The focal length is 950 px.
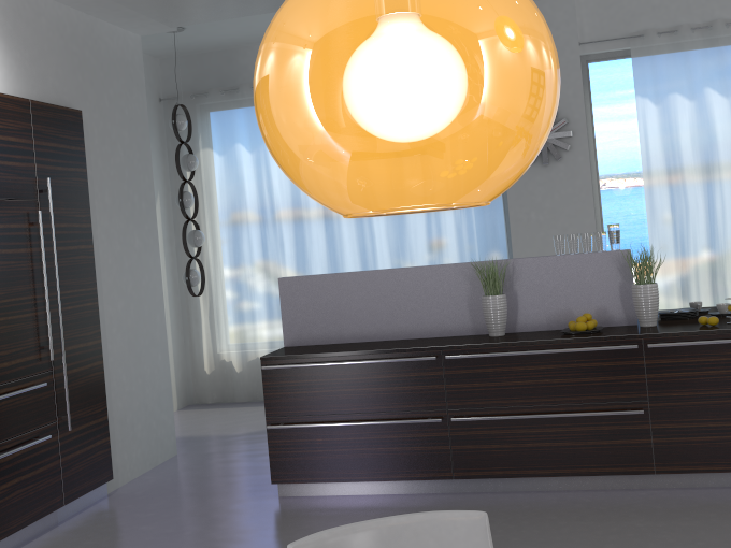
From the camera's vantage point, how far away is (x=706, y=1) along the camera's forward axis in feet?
27.3

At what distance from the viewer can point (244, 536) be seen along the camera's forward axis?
5.07 m

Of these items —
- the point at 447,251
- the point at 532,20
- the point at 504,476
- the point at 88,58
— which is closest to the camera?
the point at 532,20

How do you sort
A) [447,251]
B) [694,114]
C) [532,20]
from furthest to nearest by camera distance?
[447,251] > [694,114] > [532,20]

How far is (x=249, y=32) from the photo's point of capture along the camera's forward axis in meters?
8.70

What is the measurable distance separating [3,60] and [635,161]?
5580 mm

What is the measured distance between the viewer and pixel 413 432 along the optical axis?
18.2ft

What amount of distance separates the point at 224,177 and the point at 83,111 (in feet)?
10.1

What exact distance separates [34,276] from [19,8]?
5.32ft

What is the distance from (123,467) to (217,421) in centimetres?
210

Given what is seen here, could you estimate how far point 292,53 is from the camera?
0.99 metres

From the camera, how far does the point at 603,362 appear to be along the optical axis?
528 cm

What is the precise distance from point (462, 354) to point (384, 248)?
11.9ft

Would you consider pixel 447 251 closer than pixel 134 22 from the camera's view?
No

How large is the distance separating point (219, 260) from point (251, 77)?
183 cm

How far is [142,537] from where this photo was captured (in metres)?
5.21

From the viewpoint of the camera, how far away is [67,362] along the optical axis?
575 cm

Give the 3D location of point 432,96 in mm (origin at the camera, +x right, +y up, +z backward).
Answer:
(67, 178, -947)

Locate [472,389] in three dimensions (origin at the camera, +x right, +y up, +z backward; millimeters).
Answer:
(605, -652, -5448)

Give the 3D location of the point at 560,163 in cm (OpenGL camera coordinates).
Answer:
(174, 99, -853)

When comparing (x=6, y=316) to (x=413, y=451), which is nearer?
(x=6, y=316)

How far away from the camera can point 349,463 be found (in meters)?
5.64

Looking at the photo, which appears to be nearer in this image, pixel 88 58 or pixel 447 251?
pixel 88 58
